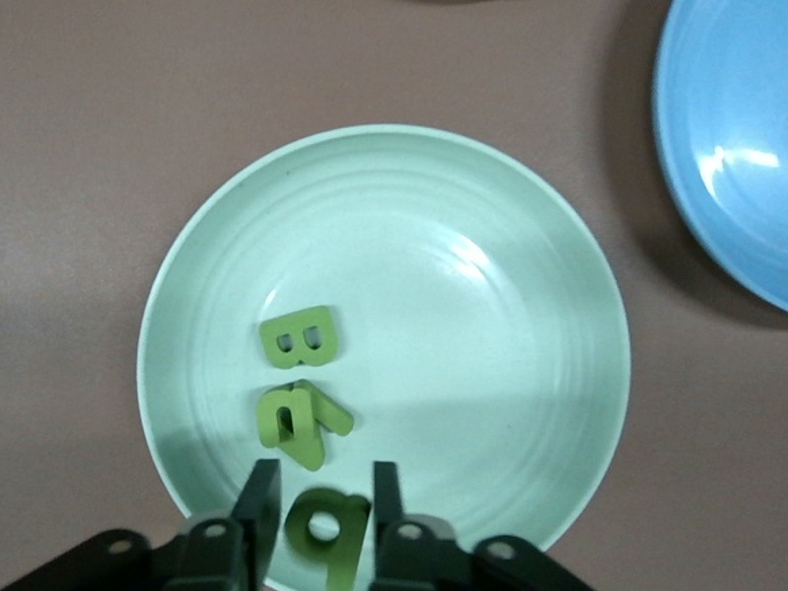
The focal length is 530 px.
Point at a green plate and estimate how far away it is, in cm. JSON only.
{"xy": [478, 370], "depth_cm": 23.4}
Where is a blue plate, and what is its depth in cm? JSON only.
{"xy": [723, 53], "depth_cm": 22.3}
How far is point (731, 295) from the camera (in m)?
0.24
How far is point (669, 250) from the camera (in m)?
0.24
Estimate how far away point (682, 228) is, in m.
0.24
